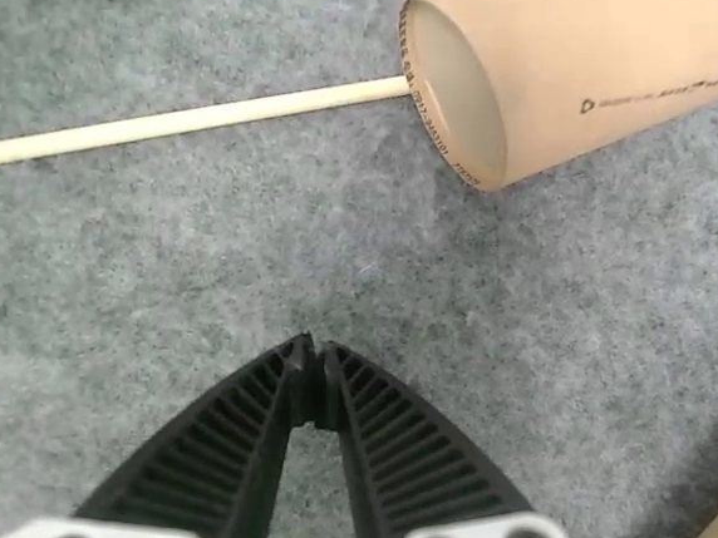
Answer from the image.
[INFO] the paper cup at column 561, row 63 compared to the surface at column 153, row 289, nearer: the paper cup at column 561, row 63
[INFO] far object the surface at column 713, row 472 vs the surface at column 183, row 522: the surface at column 713, row 472
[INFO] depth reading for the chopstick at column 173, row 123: 15.7 centimeters
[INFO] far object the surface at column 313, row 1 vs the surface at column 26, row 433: the surface at column 313, row 1
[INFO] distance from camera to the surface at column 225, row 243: 15.4 centimeters
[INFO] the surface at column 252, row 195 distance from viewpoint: 15.8 centimeters
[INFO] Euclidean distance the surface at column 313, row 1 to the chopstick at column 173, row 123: 5.8 centimeters
